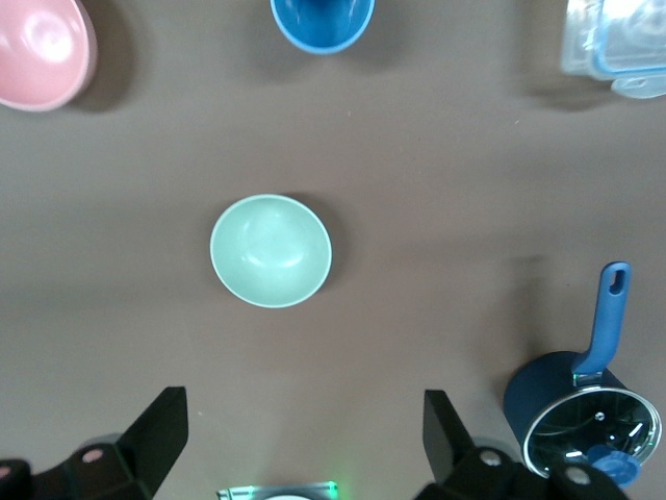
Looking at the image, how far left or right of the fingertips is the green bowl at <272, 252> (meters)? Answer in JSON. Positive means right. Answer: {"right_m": -0.07}
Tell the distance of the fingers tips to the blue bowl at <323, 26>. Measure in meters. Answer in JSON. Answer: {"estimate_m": 0.38}
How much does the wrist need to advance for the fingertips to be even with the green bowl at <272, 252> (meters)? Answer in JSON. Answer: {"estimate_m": 0.35}
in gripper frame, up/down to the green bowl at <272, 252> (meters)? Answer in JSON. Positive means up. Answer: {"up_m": 0.02}
